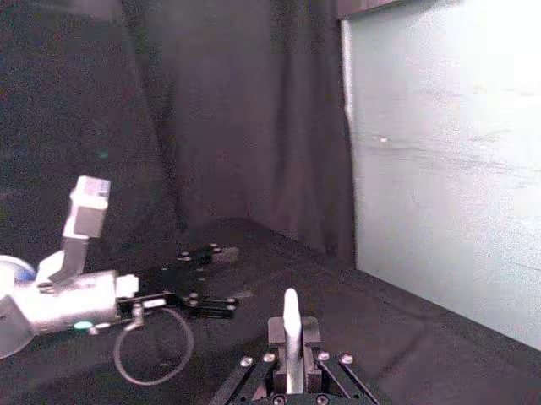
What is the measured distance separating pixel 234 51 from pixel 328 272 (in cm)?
56.1

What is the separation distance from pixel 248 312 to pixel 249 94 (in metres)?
0.549

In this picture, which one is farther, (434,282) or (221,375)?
(434,282)

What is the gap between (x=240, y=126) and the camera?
0.861 m

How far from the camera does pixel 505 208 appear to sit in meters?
0.657

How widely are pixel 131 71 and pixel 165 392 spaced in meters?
0.630

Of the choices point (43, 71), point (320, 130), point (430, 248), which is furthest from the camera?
point (320, 130)

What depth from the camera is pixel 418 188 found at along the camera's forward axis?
79.8 cm

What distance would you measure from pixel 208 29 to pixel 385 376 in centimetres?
76.5

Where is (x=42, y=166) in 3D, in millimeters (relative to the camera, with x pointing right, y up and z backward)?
(-470, 75, -682)

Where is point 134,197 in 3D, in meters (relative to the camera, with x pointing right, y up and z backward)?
(-0.322, 0.014, -0.793)

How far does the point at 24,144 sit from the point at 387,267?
3.022 feet

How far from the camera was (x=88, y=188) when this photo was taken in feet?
0.953

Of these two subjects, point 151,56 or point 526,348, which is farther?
point 151,56

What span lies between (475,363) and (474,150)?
44.9 centimetres

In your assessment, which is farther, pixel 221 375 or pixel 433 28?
pixel 433 28

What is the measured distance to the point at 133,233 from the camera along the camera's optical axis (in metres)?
0.815

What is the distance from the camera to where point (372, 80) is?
32.41 inches

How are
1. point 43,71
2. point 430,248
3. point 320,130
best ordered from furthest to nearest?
point 320,130
point 430,248
point 43,71

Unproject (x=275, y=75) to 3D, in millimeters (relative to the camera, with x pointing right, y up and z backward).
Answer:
(13, 324, -841)

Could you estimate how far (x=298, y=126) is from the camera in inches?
35.02

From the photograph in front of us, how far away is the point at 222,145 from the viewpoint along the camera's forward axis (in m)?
0.862

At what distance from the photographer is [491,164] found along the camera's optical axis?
2.150 feet
